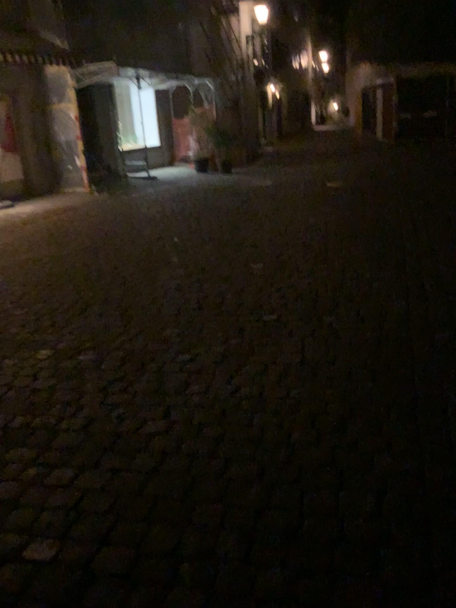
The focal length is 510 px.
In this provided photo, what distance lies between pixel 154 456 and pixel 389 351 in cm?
143

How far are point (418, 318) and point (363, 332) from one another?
39 cm

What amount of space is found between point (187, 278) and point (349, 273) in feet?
4.65

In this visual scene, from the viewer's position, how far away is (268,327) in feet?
11.0

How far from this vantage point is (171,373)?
2.93 metres

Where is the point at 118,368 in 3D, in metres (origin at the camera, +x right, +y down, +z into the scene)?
(-0.65, 0.43, 3.06)

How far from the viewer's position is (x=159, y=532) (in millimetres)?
1819

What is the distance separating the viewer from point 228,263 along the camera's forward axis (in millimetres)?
4852

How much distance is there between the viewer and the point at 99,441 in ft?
7.83

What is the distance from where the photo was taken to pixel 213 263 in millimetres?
4910

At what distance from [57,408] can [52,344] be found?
90 cm

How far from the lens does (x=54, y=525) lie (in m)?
1.91

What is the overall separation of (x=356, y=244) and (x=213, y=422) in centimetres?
305

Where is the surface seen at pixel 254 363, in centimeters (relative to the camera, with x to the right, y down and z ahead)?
(16, 38, 292)

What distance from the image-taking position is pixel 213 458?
2.17 metres

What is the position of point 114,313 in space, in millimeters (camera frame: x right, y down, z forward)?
(-876, 125, 3943)

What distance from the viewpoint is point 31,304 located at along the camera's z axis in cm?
439
